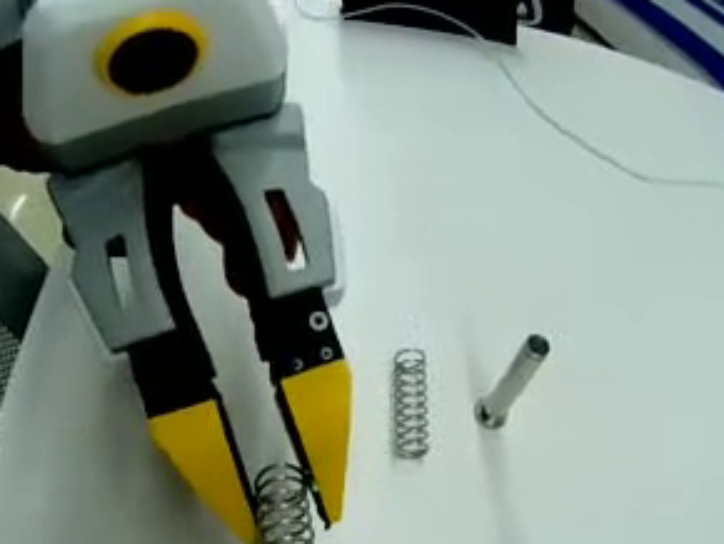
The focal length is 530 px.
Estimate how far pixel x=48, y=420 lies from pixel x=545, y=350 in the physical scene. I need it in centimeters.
22.2 cm
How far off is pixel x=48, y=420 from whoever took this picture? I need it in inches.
8.1 in
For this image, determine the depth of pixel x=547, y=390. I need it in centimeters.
26.2 cm
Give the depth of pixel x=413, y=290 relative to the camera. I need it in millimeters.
295 mm
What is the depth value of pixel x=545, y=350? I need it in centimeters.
20.4 cm
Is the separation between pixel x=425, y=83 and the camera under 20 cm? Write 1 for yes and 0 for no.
0
